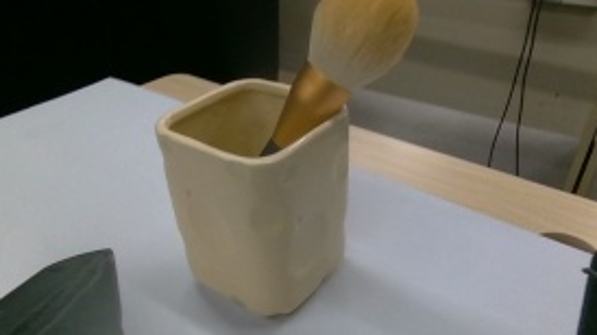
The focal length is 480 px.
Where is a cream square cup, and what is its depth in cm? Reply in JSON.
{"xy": [258, 205], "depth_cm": 22.3}
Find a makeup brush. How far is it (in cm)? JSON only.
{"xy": [367, 11], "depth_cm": 20.4}
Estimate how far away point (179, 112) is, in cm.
25.3
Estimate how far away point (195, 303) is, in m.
0.290
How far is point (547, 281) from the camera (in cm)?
29.5
